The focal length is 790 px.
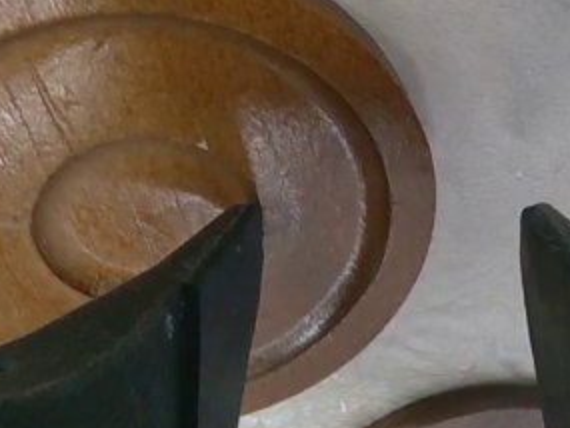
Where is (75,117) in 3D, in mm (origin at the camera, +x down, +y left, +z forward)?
(-16, 35, 136)

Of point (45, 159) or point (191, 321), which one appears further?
point (45, 159)

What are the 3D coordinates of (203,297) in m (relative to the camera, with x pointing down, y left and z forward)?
(0.011, 0.011, 0.108)

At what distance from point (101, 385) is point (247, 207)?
0.072 metres

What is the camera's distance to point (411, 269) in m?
0.164

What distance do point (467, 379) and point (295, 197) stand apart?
8.3cm

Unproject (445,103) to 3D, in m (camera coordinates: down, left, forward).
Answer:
(-0.022, -0.031, 0.150)

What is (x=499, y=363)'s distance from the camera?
0.201 meters

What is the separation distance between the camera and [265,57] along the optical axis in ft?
0.435

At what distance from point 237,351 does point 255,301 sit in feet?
0.050

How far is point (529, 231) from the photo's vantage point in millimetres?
138

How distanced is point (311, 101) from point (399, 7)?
0.075 ft

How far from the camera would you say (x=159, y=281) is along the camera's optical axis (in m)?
0.108

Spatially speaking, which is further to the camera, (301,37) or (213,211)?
(213,211)

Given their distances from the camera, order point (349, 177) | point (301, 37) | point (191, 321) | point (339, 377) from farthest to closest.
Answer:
1. point (339, 377)
2. point (349, 177)
3. point (301, 37)
4. point (191, 321)

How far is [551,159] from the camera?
6.36 inches

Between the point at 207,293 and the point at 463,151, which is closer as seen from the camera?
the point at 207,293

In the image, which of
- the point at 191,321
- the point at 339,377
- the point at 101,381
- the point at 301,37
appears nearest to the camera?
the point at 101,381

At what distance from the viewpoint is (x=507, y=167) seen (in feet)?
0.530

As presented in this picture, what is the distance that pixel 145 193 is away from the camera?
0.147 meters

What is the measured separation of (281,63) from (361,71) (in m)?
0.014

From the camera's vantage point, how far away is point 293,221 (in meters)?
0.154
